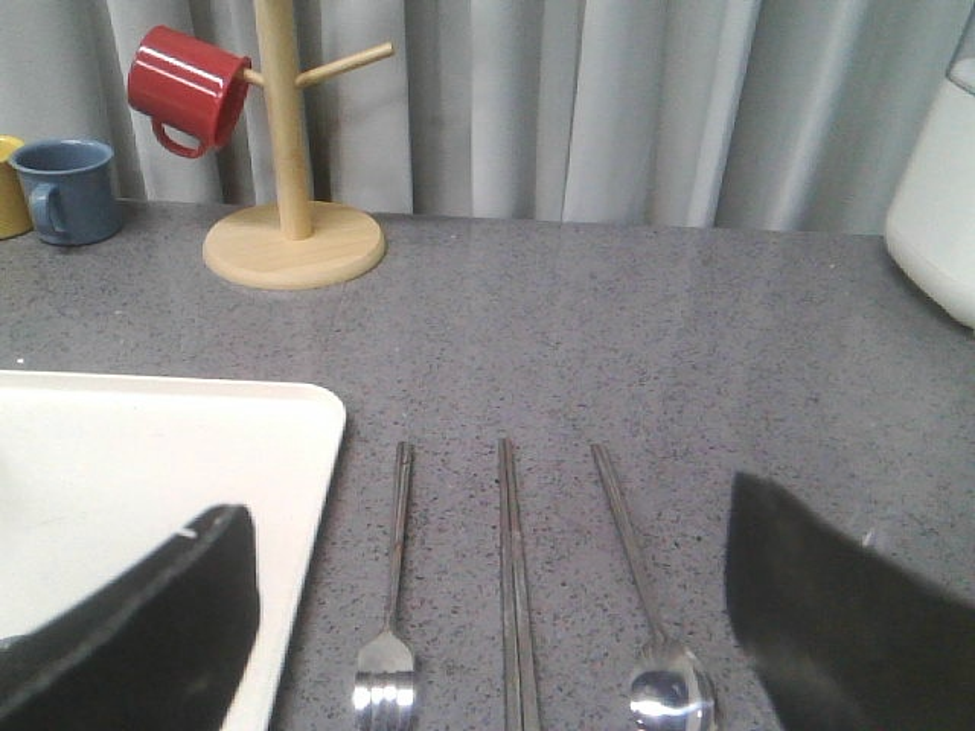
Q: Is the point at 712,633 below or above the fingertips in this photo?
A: Below.
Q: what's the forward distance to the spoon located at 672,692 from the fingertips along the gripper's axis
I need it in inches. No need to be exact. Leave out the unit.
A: 6
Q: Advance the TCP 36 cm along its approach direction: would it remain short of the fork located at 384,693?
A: No.
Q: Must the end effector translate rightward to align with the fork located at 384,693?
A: No.
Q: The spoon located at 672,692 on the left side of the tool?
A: No.
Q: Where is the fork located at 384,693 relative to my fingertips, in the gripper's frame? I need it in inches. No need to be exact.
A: 2 left, 7 down and 6 forward
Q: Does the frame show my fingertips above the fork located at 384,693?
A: Yes.
